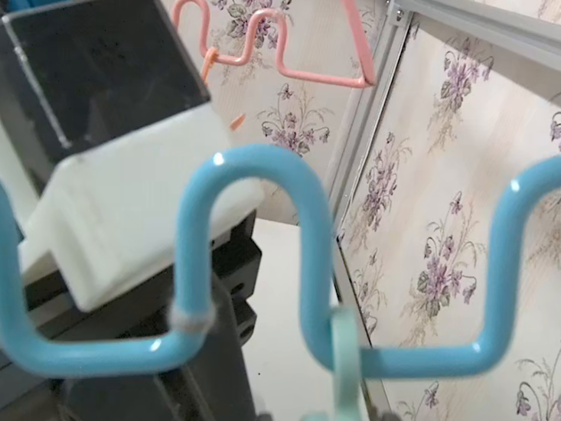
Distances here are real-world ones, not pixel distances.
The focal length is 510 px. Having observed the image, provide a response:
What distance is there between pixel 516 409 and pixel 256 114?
55.7 cm

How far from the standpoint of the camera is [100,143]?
0.09 m

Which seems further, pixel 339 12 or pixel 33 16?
pixel 339 12

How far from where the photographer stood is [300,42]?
0.79 metres

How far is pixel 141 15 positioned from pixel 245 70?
0.73 m

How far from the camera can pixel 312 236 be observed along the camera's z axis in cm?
8.3

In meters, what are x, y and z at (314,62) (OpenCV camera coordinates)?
(0.057, -0.223, 0.803)

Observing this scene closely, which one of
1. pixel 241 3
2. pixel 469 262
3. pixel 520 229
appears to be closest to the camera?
pixel 520 229

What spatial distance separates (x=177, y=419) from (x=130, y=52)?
9.3 cm

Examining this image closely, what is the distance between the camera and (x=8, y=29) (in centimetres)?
8.4

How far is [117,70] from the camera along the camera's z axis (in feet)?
0.29

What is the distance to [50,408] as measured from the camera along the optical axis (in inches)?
5.77

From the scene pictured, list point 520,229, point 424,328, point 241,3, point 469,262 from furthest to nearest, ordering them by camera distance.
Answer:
point 241,3, point 424,328, point 469,262, point 520,229

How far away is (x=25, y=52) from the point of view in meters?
0.08

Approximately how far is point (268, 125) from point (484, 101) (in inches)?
15.35

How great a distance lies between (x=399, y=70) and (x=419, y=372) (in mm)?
734

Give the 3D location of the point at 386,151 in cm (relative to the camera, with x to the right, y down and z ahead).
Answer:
(16.4, -8.7, 76.9)

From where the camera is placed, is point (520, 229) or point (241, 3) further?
point (241, 3)

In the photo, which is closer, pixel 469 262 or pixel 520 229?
pixel 520 229

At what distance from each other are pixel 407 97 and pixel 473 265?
0.30 meters

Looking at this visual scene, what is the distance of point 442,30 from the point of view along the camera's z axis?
0.65m

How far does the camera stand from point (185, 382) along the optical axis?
15.1cm

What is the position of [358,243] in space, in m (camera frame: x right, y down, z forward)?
(0.124, 0.044, 0.793)
